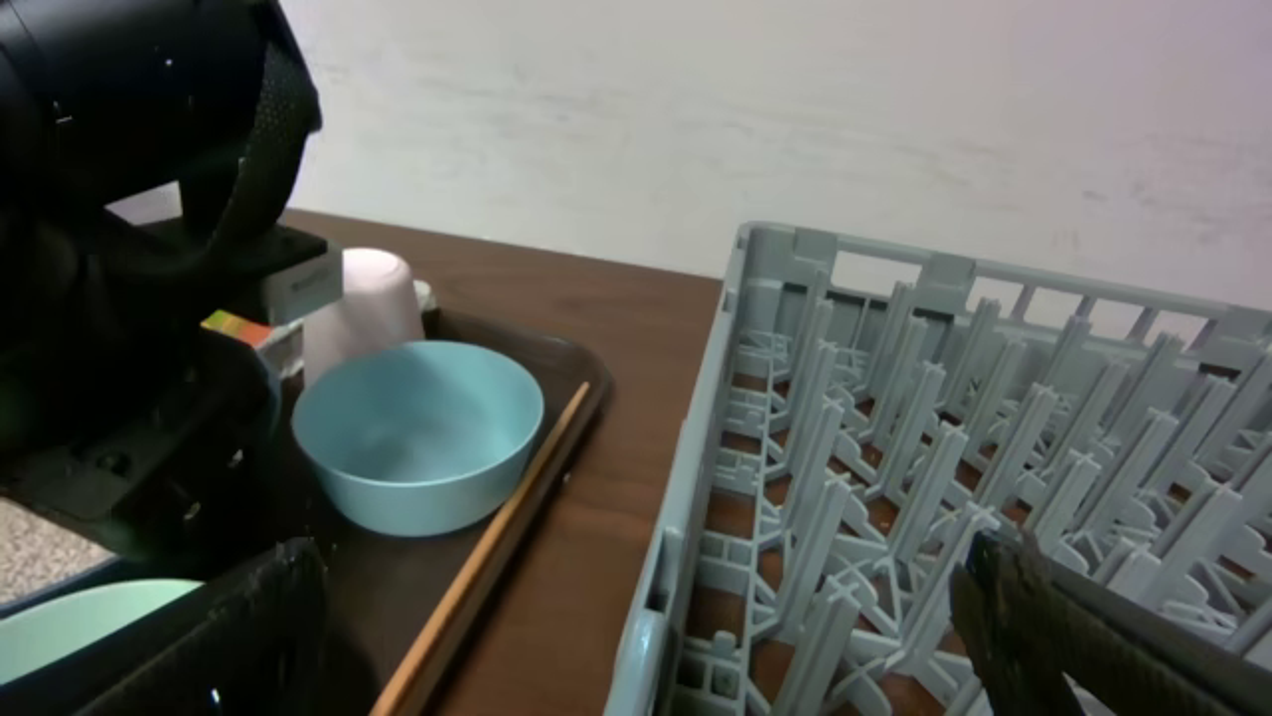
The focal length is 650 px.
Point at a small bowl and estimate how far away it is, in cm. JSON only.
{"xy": [418, 420], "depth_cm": 37.1}
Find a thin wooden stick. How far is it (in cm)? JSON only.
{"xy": [434, 627], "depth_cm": 25.8}
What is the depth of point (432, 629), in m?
0.26
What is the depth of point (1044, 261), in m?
0.56
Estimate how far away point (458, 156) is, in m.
0.61
